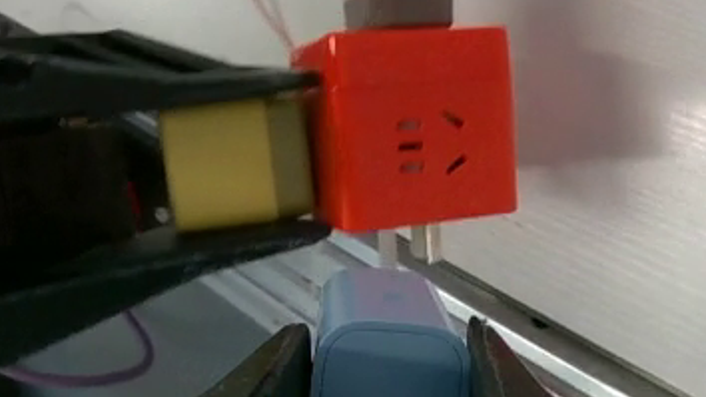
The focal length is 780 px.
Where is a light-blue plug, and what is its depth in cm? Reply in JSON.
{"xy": [391, 354], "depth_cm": 13.2}
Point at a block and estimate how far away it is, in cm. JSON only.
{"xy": [236, 156], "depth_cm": 23.8}
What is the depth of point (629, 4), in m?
0.267
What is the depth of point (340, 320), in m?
0.134
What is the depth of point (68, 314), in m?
0.216
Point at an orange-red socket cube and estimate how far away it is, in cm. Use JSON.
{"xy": [413, 104], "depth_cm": 23.0}
